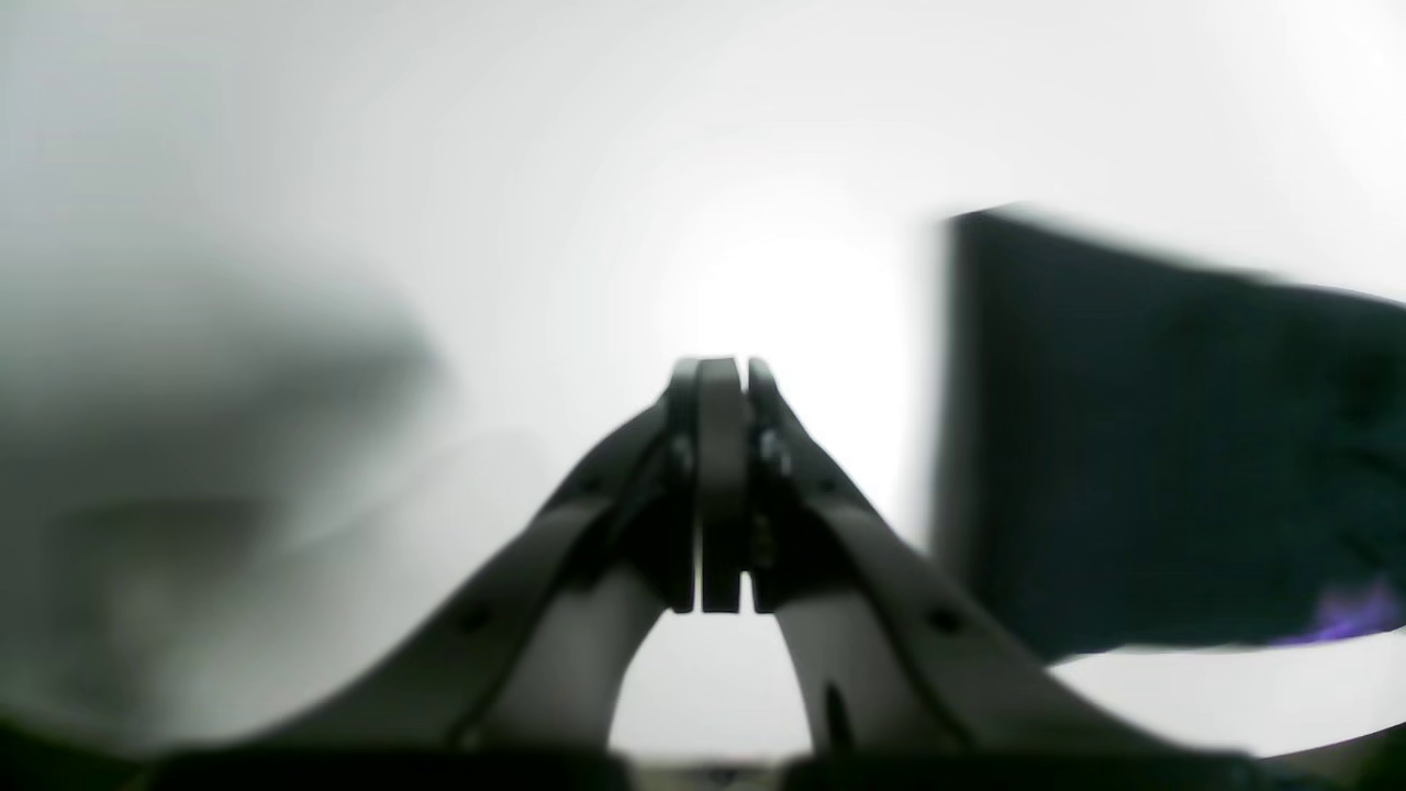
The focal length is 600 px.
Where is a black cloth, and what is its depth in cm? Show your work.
Location: (1173, 468)
Edge pixels: (1165, 645), (1187, 267)
Size in the image = sqrt((1187 - 1165)^2 + (645 - 267)^2) = 379 px
Physical size: about 17.4 cm
Depth = focal length * physical size / size in the image = 600 * 17.4 / 379 = 27.5 cm
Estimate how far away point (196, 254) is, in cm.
17.0
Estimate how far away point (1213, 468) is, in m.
0.27
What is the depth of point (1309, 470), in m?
0.29
